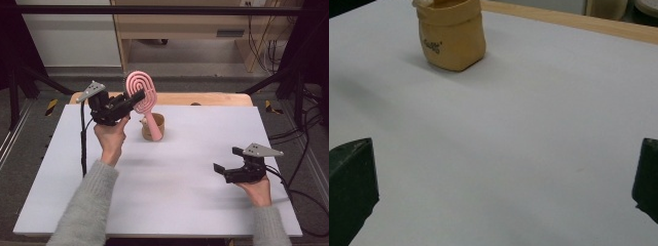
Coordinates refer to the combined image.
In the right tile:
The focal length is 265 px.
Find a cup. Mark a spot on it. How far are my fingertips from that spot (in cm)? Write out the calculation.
Where the fingertips would meet: at (500, 145), depth ≈ 11.2 cm
Cup: at (452, 29), depth ≈ 28.9 cm
Forward = object depth − fingertip depth = 28.9 − 11.2 = 17.7 cm
Right of the fingertips ≈ -4.0 cm
Down from the fingertips ≈ -11.6 cm
Total distance = √(forward² + right² + down²) = √(17.7² + (-4.0)² + (-11.6)²) = 21.5 cm
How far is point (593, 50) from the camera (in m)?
0.323
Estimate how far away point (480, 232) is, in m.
0.171
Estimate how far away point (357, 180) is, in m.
0.077
